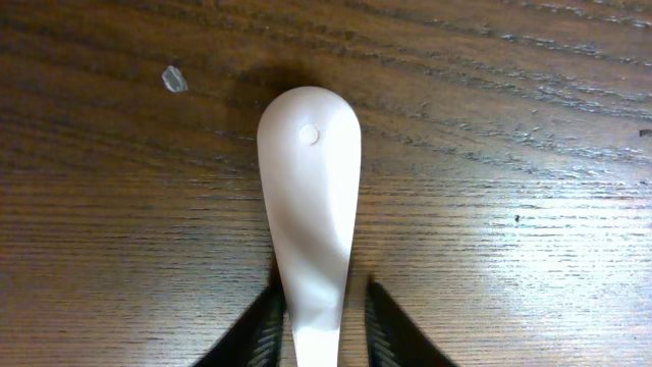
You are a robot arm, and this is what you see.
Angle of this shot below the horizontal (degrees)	64°
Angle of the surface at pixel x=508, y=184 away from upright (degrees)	90°
